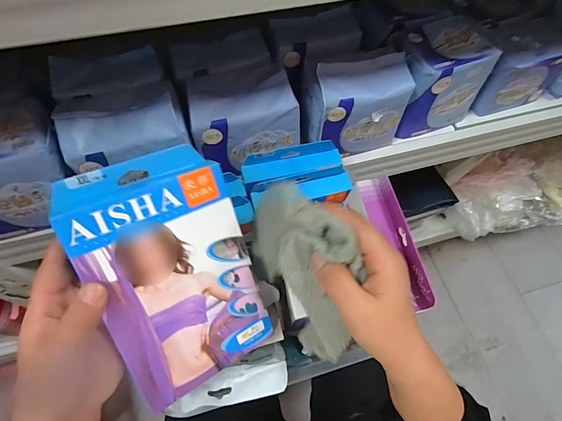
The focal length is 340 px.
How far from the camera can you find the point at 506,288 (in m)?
0.969

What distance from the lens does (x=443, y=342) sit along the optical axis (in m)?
0.952

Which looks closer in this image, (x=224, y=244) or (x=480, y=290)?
(x=224, y=244)

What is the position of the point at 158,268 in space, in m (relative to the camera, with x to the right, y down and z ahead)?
(-0.096, 0.046, 0.279)

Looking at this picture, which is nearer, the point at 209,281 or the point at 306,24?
the point at 209,281

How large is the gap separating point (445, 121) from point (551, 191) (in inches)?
22.43

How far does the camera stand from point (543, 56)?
429 millimetres

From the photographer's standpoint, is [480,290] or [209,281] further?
[480,290]

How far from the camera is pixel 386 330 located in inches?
9.78

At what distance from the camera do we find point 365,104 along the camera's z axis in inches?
15.74

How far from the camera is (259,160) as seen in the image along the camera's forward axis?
40.3 cm

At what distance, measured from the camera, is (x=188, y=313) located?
296 mm

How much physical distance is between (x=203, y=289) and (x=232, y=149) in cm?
18.6

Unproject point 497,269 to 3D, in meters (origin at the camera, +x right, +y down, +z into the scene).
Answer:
(0.667, 0.181, 1.004)

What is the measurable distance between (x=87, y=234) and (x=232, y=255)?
11.7 cm

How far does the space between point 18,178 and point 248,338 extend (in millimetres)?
282

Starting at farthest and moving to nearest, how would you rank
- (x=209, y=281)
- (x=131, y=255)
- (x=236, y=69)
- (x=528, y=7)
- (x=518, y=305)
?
1. (x=518, y=305)
2. (x=528, y=7)
3. (x=236, y=69)
4. (x=209, y=281)
5. (x=131, y=255)

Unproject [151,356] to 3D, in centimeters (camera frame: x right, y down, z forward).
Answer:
(-10.4, 11.9, 28.8)

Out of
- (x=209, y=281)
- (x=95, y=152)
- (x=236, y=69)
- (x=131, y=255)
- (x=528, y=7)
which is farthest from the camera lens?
(x=528, y=7)

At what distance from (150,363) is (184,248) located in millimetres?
98

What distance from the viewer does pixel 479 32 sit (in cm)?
42.7

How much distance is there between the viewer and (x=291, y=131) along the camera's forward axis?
42.2cm

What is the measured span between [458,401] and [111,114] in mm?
418
